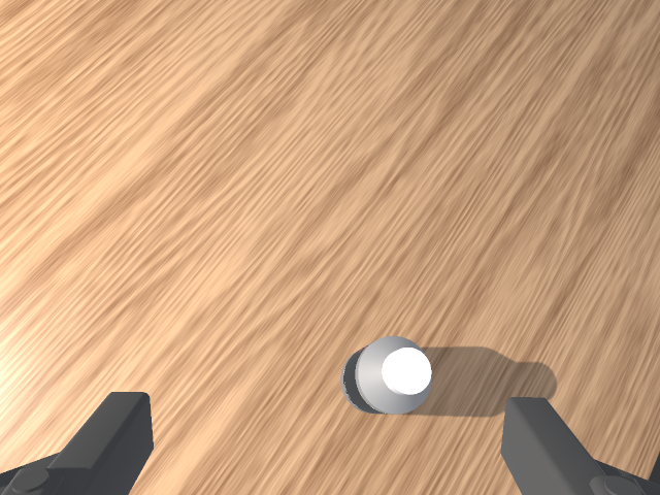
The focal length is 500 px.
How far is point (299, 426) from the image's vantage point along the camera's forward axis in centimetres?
40.8

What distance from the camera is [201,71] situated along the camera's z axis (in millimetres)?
498

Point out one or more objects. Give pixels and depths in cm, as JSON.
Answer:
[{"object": "bottle", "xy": [387, 376], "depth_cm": 32.3}]

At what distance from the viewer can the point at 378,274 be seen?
1.506 feet

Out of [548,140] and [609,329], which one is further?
[548,140]

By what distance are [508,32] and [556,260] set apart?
0.898 feet

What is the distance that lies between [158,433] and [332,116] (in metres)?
0.332

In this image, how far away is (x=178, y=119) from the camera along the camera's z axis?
479 mm

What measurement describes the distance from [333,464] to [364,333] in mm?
110

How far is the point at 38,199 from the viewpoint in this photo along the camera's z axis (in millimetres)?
435

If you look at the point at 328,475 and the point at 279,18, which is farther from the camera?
the point at 279,18

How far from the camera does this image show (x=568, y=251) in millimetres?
495

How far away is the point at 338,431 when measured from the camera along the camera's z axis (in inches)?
16.20

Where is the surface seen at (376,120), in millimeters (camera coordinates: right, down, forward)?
(48, -131, 510)

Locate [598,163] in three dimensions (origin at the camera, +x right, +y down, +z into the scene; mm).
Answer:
(288, -90, 534)

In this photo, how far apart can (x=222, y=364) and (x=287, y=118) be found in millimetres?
246

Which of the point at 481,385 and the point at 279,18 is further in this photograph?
the point at 279,18

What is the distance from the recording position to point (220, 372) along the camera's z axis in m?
0.412
